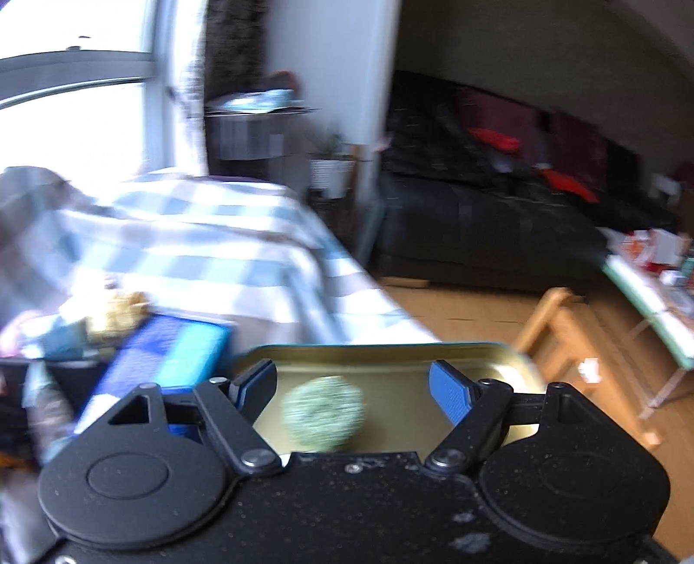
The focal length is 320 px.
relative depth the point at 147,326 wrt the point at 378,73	-758 mm.
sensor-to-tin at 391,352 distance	316 mm.
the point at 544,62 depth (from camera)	1805 mm.
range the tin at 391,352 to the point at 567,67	2954 mm.
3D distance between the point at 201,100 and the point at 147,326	818 mm.
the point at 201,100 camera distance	765 mm.
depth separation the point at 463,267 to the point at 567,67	704 mm.
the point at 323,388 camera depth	244 mm.
